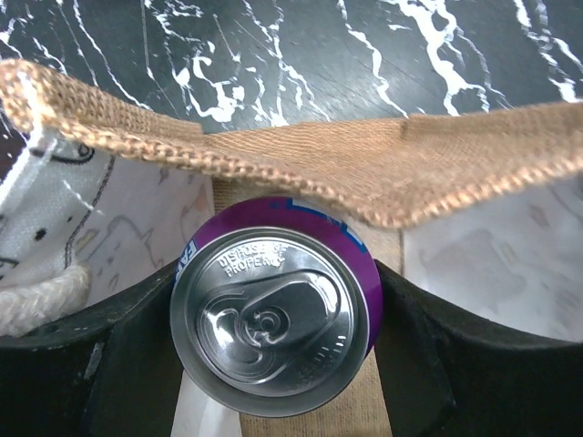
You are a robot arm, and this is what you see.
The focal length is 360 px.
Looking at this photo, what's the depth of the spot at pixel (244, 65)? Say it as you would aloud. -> Eight inches
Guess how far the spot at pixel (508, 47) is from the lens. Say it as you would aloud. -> Eight inches
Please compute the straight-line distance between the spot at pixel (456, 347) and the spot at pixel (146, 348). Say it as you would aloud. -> Three inches
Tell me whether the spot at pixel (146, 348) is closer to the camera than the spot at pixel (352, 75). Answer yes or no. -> Yes
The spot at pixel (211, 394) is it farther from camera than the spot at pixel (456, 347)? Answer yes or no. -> Yes
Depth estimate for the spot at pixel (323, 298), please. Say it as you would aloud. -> Four inches
